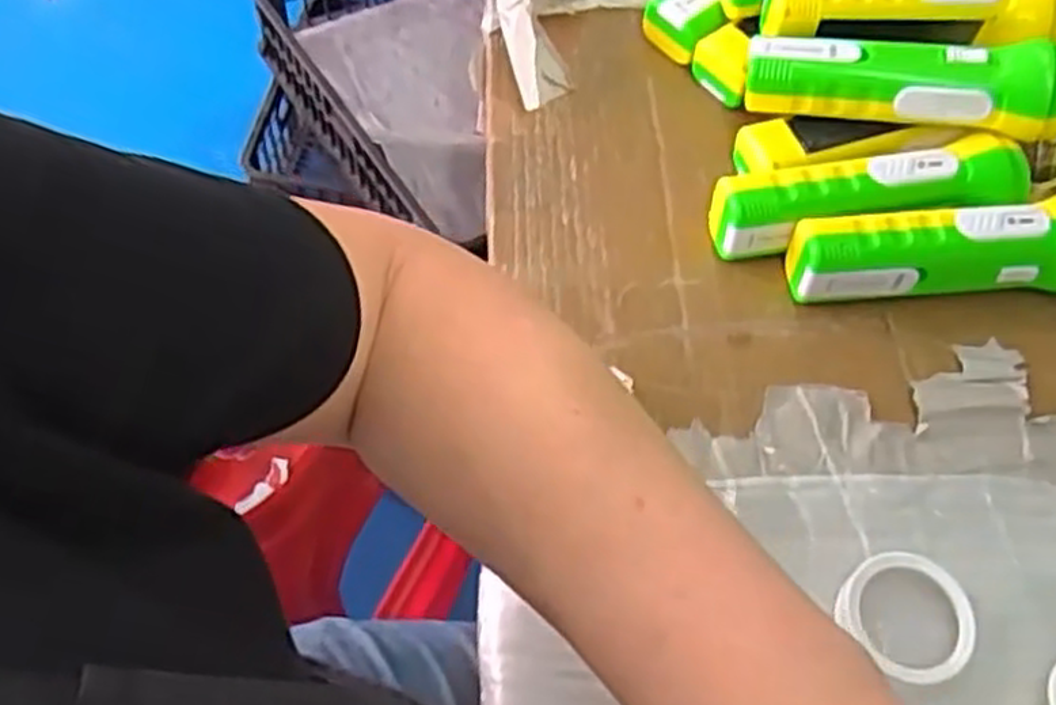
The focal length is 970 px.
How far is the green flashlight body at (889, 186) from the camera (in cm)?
50.8
